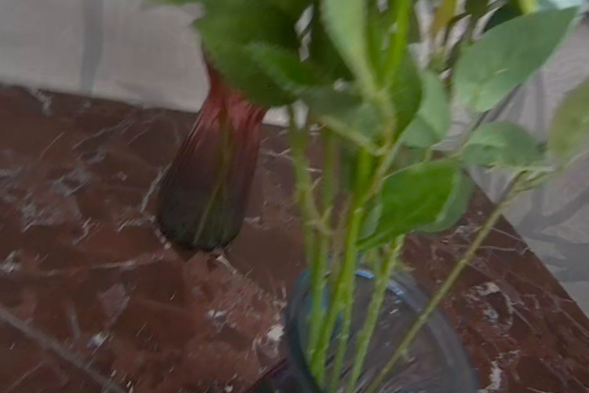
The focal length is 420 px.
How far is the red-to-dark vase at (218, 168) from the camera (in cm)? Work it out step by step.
True span ≈ 8.7 cm
Opposite edges: (177, 151), (253, 182)
Apparent span = √((253 - 177)² + (182 - 151)²) = 82 px
Distance = focal length · true span / apparent span = 420 · 8.7 / 82 = 44.6 cm
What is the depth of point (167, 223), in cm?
47.6
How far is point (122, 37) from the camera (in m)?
0.626
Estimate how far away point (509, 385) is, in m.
0.516
